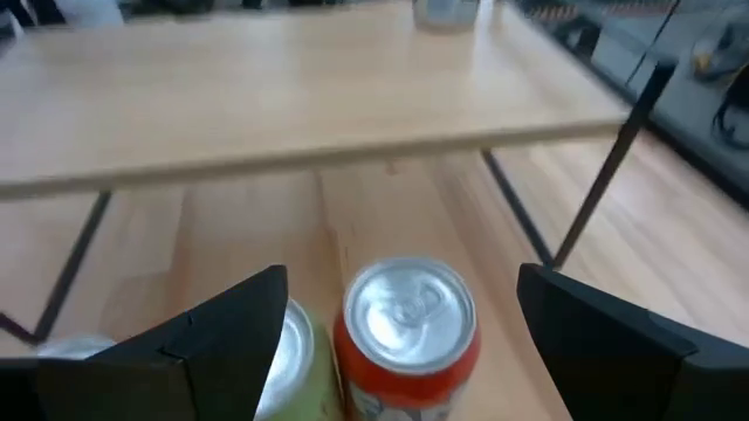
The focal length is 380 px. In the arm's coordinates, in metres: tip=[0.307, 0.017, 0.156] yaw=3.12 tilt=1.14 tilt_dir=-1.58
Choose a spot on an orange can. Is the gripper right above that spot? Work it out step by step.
Orange can: at (406, 340)
Going straight down, the gripper lands at: (401, 356)
Offset right in the picture ≈ 0.002 m
Offset up in the picture ≈ 0.006 m
Picture right, in the arm's axes = (cos(yaw), sin(yaw)) = (cos(3.12), sin(3.12)) = (-1.000, 0.022)
Picture up, in the arm's axes = (-sin(yaw), cos(yaw)) = (-0.022, -1.000)
Move = offset right × picture right + offset up × picture up = 0.002 × (-1.000, 0.022) + 0.006 × (-0.022, -1.000) = (-0.002, -0.006) m
Target = tip + move = (0.307, 0.017) + (-0.002, -0.006) = (0.305, 0.011) m
Distance to move = √((-0.002)² + (-0.006)²) = 0.006 m
Lined up (within 0.02 m)? 0.006 < 0.02, so yes
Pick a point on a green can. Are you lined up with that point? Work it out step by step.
Green can: at (300, 398)
Going straight down, the gripper lands at: (401, 356)
Offset right in the picture ≈ -0.039 m
Offset up in the picture ≈ -0.014 m
Picture right, in the arm's axes = (cos(yaw), sin(yaw)) = (cos(3.12), sin(3.12)) = (-1.000, 0.022)
Picture up, in the arm's axes = (-sin(yaw), cos(yaw)) = (-0.022, -1.000)
Move = offset right × picture right + offset up × picture up = -0.039 × (-1.000, 0.022) + (-0.014) × (-0.022, -1.000) = (0.039, 0.013) m
Target = tip + move = (0.307, 0.017) + (0.039, 0.013) = (0.346, 0.030) m
Distance to move = √(0.039² + 0.013²) = 0.041 m
Lined up (within 0.02 m)? 0.041 ≥ 0.02, so no
